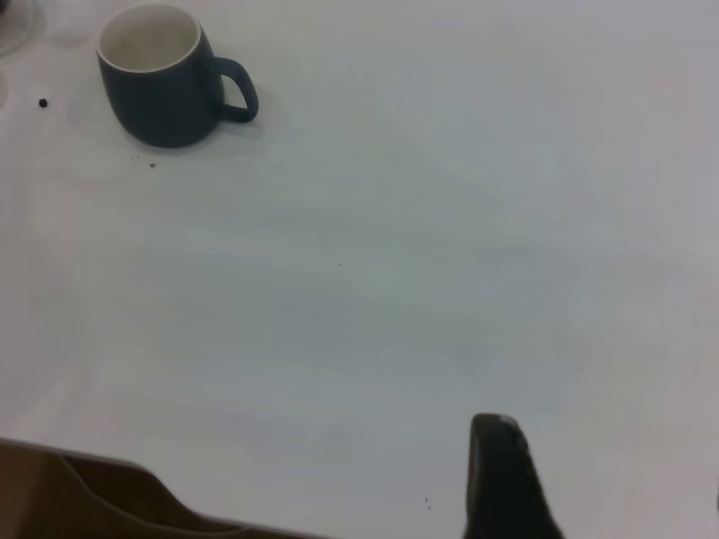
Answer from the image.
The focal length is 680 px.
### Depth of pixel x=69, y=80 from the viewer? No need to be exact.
~63 cm

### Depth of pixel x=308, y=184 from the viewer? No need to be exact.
~57 cm

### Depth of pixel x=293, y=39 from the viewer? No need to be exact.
~65 cm

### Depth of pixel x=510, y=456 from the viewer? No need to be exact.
~11 cm

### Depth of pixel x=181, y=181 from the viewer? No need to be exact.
~57 cm

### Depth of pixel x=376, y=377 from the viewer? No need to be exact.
~48 cm

